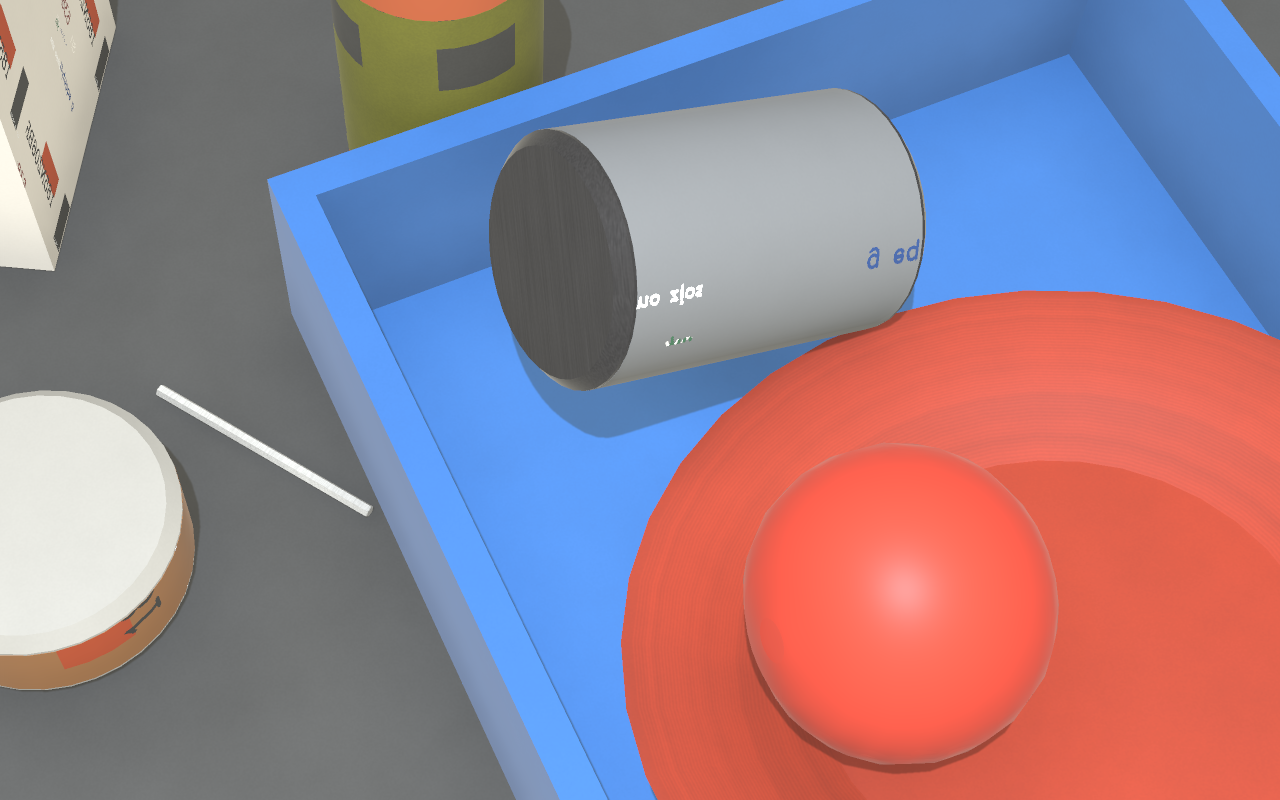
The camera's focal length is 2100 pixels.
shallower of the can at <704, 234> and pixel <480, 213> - the can at <704, 234>
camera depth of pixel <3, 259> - 26.8 inches
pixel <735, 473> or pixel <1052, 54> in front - pixel <735, 473>
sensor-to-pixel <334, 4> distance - 24.3 inches
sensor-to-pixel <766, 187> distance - 22.9 inches
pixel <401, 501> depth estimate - 23.6 inches
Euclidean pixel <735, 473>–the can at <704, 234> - 3.3 inches
